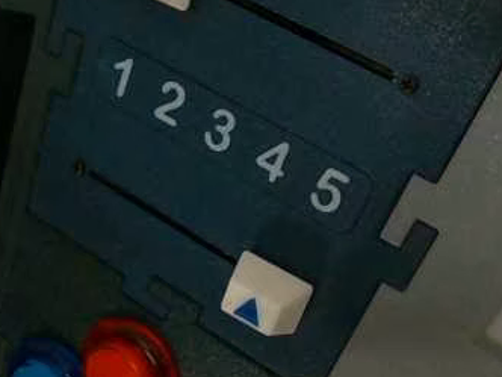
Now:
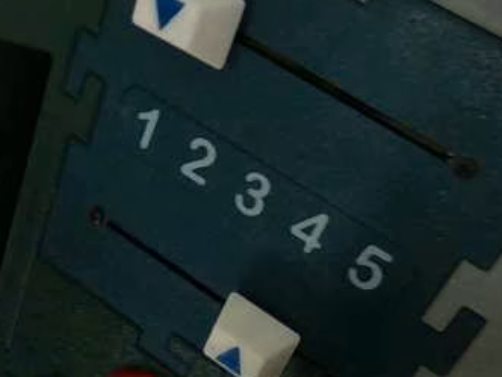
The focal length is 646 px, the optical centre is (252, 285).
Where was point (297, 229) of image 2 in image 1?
[261, 159]
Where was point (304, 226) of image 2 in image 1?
[268, 156]
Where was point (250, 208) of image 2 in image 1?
[218, 143]
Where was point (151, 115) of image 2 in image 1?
[126, 64]
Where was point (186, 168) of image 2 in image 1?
[159, 112]
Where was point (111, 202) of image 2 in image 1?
[91, 152]
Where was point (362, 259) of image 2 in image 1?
[322, 183]
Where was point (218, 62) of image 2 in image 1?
[182, 4]
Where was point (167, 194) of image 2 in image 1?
[142, 139]
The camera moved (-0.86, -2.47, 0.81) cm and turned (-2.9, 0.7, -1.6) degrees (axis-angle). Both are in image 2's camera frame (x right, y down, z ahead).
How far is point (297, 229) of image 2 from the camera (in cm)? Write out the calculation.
Match in image 1: (261, 159)
Lens distortion: small
With the camera's turn undone = (261, 159) rotated by (2.9, -0.7, 1.6) degrees = (257, 125)
Parallax in y = 125 − 229 = -104 px
Pixels from centre = 125 − 285 = -160 px
Depth = (focal length × move down − pixels from centre × move ahead) / parallax = (646 × (-2.47) − (-160) × 0.81) / (-104) = (-1595.62 − (-129.6)) / (-104) = -1466.02 / (-104) = 14.1 cm
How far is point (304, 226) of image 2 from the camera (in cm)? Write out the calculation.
Match in image 1: (268, 156)
Lens distortion: small
With the camera's turn undone = (268, 156) rotated by (2.9, -0.7, 1.6) degrees = (264, 122)
Parallax in y = 122 − 226 = -104 px
Pixels from centre = 122 − 285 = -163 px
Depth = (focal length × move down − pixels from centre × move ahead) / parallax = (646 × (-2.47) − (-163) × 0.81) / (-104) = (-1595.62 − (-132.03)) / (-104) = -1463.59 / (-104) = 14.1 cm
